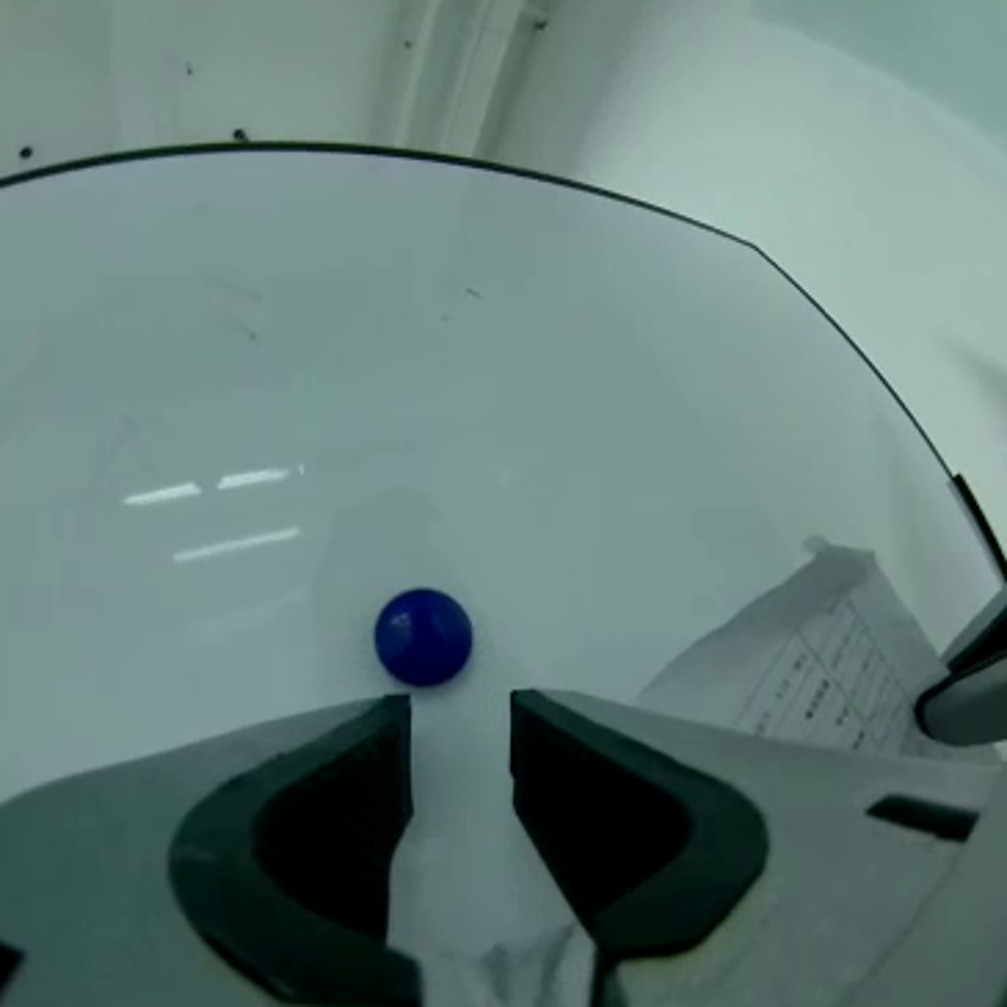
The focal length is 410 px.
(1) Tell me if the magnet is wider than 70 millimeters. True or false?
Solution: false
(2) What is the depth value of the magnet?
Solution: About 114 millimeters from the camera.
